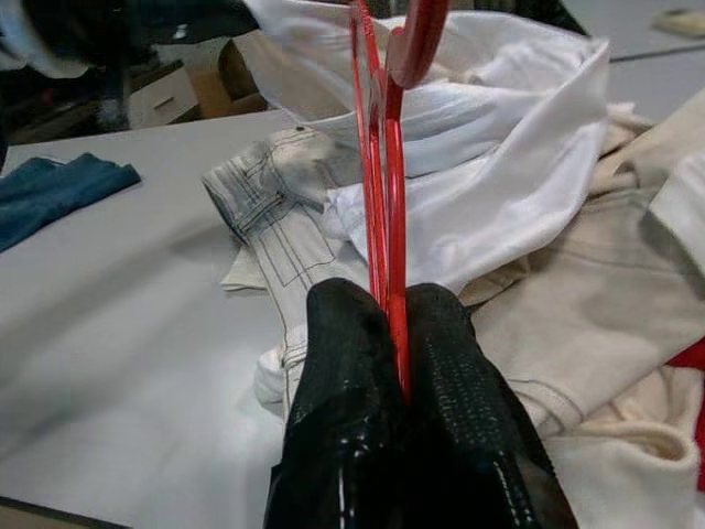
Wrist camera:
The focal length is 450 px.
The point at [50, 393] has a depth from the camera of 12.5 inches.
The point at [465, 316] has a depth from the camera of 3.2 inches.
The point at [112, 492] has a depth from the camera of 9.7 inches.
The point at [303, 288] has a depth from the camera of 12.5 inches.
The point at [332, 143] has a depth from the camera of 14.2 inches.
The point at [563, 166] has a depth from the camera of 10.1 inches.
